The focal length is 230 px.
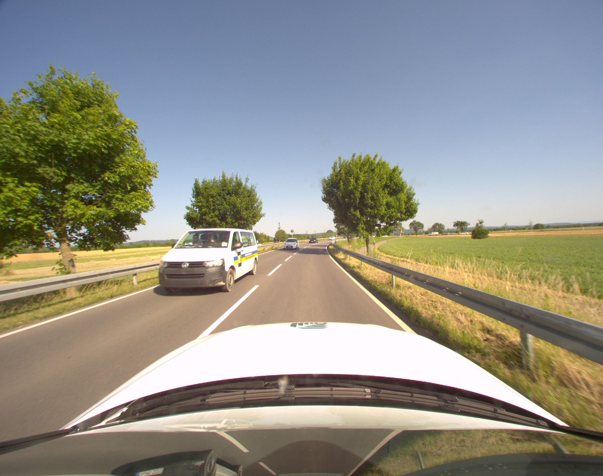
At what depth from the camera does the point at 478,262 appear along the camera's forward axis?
17.3m

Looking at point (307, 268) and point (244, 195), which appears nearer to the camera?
point (307, 268)

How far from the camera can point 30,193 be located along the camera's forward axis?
247 inches

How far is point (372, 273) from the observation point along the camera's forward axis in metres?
8.89

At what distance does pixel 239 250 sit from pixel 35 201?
250 inches

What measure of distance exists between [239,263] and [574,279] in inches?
564

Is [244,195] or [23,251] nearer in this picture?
[23,251]

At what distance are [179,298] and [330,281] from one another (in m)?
4.67

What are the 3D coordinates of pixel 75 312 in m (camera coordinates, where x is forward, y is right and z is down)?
(4.80, -4.89, 1.59)

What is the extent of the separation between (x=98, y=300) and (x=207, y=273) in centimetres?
256

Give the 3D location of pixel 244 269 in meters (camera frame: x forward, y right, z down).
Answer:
(8.10, -2.21, 1.15)

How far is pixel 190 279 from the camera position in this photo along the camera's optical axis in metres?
7.50

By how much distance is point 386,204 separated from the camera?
1885 cm

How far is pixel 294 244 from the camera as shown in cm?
2981

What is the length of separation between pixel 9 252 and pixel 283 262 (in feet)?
34.9

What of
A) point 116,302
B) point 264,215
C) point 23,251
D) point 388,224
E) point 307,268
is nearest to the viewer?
point 116,302

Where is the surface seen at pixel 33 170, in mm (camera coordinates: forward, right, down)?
(7125, -8595, -2074)

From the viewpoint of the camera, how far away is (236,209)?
836 inches

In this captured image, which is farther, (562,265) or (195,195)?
(195,195)

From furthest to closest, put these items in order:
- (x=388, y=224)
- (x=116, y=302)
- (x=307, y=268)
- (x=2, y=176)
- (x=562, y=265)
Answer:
1. (x=388, y=224)
2. (x=562, y=265)
3. (x=307, y=268)
4. (x=2, y=176)
5. (x=116, y=302)

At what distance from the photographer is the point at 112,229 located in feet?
28.6

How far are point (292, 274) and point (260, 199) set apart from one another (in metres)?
17.1

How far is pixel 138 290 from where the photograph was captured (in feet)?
22.8
